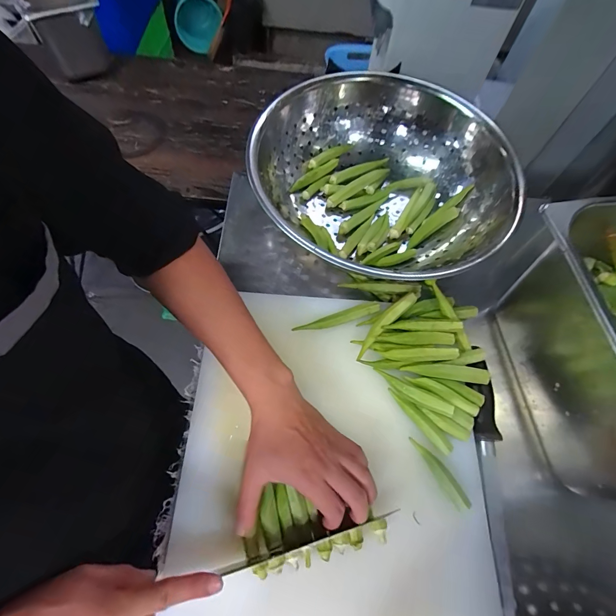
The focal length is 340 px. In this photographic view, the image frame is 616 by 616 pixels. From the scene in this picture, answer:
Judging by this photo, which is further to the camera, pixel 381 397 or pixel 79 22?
pixel 79 22

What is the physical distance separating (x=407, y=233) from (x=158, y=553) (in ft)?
1.78

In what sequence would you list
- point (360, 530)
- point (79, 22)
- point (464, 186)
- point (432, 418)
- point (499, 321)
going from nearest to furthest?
1. point (360, 530)
2. point (432, 418)
3. point (499, 321)
4. point (464, 186)
5. point (79, 22)

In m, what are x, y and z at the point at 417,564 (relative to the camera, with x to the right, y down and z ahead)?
(0.128, 0.299, 0.398)

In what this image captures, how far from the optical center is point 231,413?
0.44m

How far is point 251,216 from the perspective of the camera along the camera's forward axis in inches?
22.29

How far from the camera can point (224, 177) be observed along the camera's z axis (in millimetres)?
743

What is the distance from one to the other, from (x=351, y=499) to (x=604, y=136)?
0.83 m

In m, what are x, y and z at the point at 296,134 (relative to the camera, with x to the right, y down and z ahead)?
(-0.019, -0.292, 0.573)

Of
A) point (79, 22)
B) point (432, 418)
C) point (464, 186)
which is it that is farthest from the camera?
point (79, 22)

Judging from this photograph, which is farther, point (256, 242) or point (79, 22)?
point (79, 22)

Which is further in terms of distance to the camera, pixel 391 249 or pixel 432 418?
pixel 391 249

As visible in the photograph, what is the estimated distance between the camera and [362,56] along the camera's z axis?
61.15 inches

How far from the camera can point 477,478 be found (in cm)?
41.0

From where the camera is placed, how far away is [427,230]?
56.2cm

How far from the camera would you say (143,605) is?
271mm

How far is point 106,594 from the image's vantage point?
26.8 cm

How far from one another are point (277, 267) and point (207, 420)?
24.4 centimetres

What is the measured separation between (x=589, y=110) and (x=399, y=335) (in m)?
0.68

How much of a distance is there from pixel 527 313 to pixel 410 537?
1.160 feet

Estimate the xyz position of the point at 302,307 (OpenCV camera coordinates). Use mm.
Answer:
(-8, 0, 474)

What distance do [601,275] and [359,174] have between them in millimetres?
383

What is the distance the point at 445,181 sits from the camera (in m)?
0.60
